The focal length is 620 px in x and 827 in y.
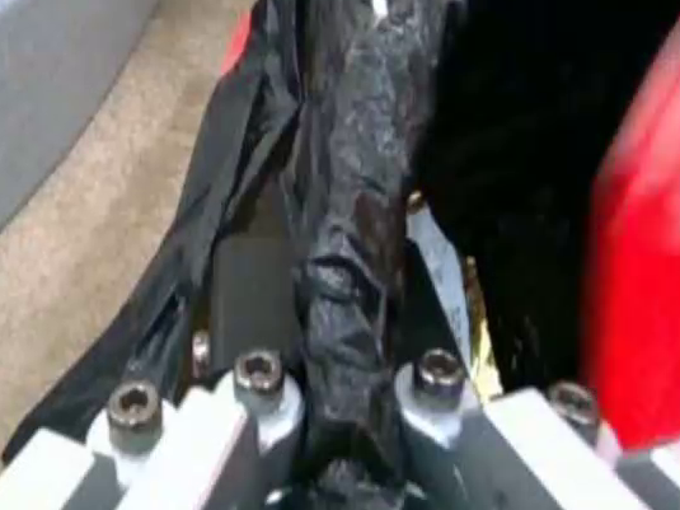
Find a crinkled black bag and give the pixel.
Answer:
[456, 23]

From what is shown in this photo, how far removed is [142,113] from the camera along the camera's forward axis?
0.711m

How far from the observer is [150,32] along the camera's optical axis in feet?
2.594

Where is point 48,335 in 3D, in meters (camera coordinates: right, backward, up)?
(-0.267, -0.541, -0.056)

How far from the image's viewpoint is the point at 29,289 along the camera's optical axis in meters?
0.561

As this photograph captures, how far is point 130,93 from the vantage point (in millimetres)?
725

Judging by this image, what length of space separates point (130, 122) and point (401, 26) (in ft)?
2.092

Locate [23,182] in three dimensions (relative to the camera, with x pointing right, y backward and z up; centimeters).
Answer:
(-32.2, -59.2, 5.5)

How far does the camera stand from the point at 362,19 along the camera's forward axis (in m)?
0.122

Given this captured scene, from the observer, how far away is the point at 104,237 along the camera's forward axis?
610mm

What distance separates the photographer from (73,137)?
2.150ft

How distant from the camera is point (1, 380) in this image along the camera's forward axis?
50.9 cm
